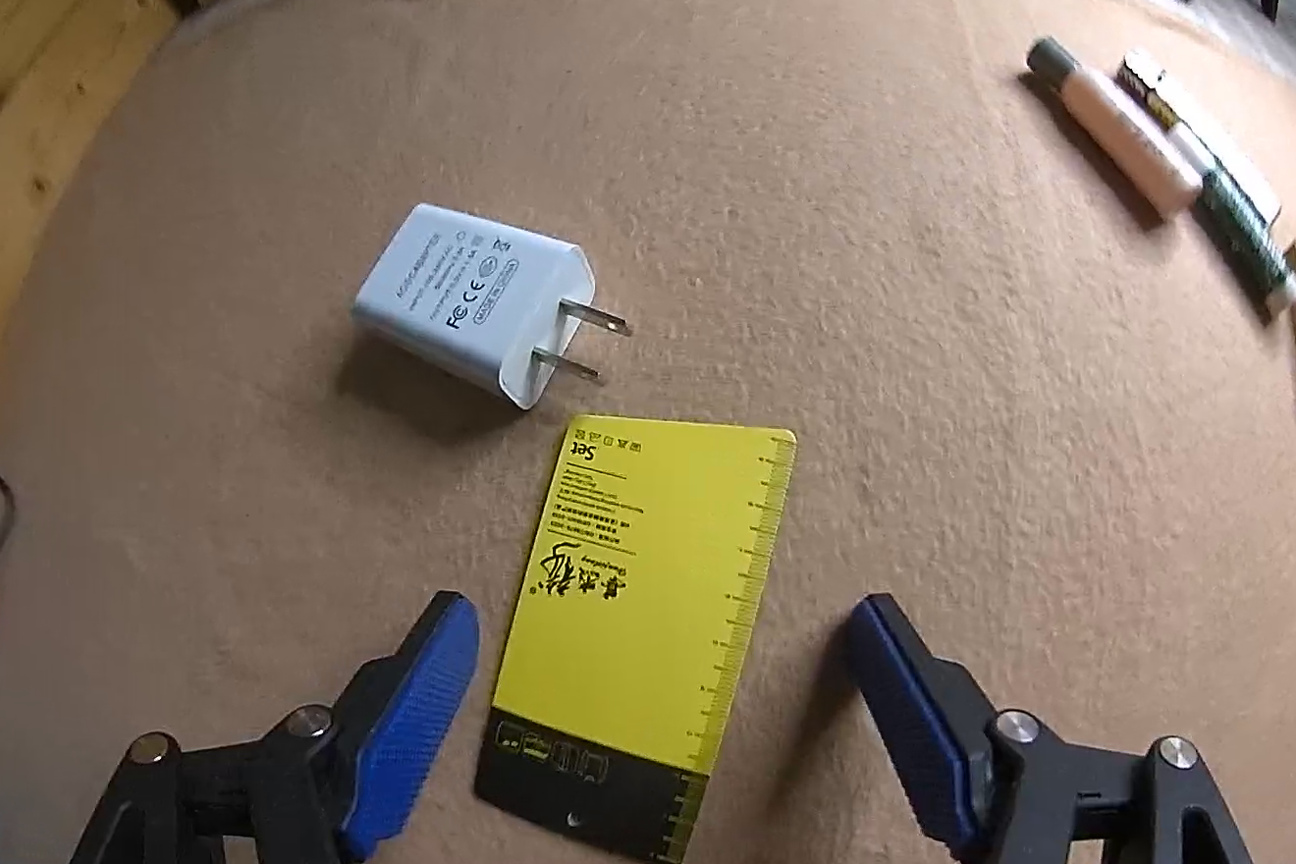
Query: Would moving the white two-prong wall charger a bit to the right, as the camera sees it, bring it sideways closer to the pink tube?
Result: Yes.
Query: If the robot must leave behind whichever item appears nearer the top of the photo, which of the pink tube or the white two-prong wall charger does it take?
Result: The white two-prong wall charger.
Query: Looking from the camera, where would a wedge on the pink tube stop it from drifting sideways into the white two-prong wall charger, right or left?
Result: Left.
